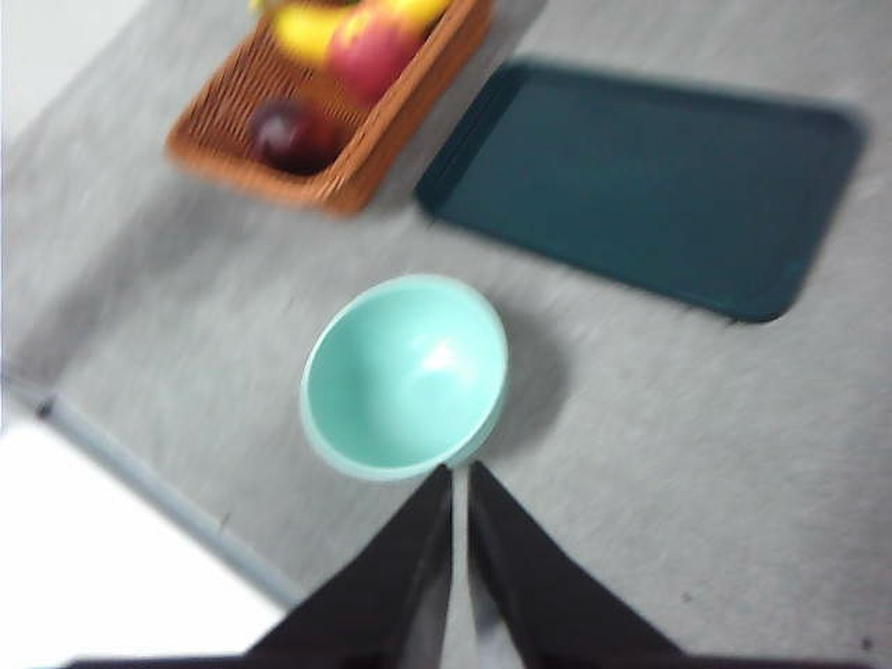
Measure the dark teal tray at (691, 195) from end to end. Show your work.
True span: about 26.7 cm
Edge pixels: (470, 108), (825, 227)
Span in the image = sqrt((825 - 470)^2 + (227 - 108)^2) = 374 px
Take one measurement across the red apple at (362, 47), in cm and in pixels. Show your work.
True span: about 5.5 cm
Edge pixels: (337, 29), (399, 75)
Span in the image = sqrt((399 - 337)^2 + (75 - 29)^2) = 77 px
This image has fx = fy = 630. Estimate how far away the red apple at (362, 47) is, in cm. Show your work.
Distance = focal length * true span / span in the image = 630 * 5.5 / 77 = 45.0 cm
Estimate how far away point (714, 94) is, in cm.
42.6
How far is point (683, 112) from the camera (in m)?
0.430
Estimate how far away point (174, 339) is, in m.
0.489
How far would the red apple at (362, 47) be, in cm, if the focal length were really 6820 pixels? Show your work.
Distance = focal length * true span / span in the image = 6820 * 5.5 / 77 = 487.1 cm
